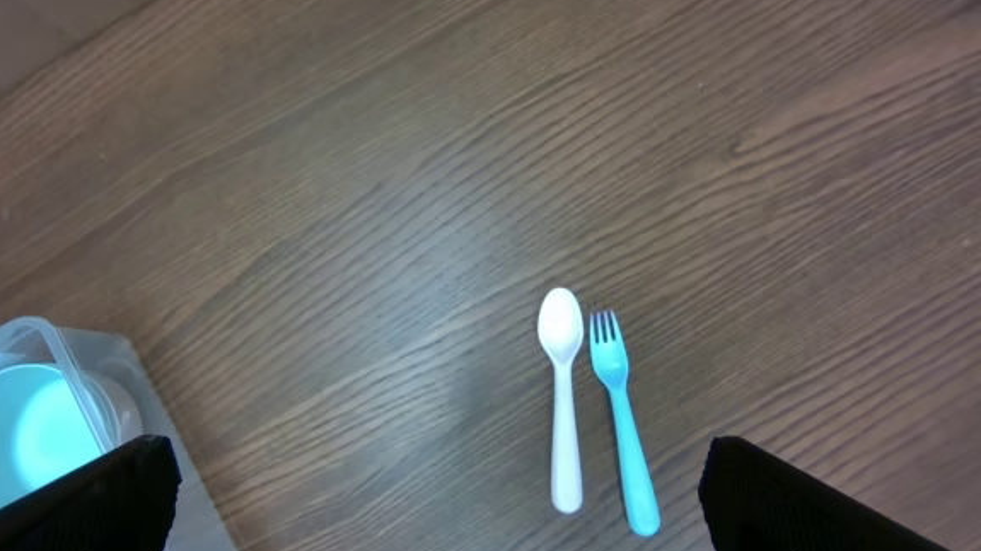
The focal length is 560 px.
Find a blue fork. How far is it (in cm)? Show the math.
Position in the image: (608, 343)
Edges: (598, 312), (650, 535)
Apparent size = sqrt((650 - 598)^2 + (535 - 312)^2) = 229 px
Actual size ≈ 15.7 cm
Distance from the camera = focal length * actual size / apparent size = 560 * 15.7 / 229 = 38.4 cm
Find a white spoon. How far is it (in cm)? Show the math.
Position in the image: (562, 318)
Edges: (560, 289), (560, 510)
Apparent size = 510 - 289 = 221 px
Actual size ≈ 15.8 cm
Distance from the camera = focal length * actual size / apparent size = 560 * 15.8 / 221 = 40.0 cm
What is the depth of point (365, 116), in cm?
45.4
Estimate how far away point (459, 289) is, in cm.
42.8
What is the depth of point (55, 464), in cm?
42.2
